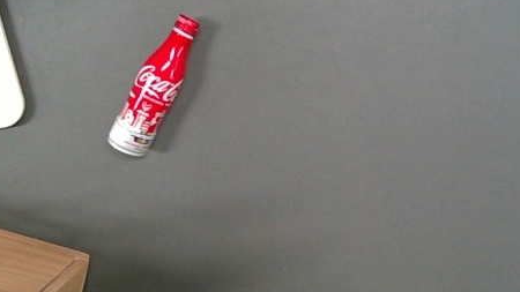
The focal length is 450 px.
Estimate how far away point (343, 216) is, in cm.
65.8
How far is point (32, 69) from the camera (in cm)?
58.9
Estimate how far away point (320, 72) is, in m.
0.606
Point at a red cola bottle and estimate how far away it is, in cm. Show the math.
Position in the image: (153, 90)
Edges: (121, 153), (191, 19)
Apparent size = √((191 - 121)² + (153 - 19)²) = 151 px
True size ≈ 20.2 cm
Depth = focal length × true size / apparent size = 450 × 20.2 / 151 = 60.2 cm
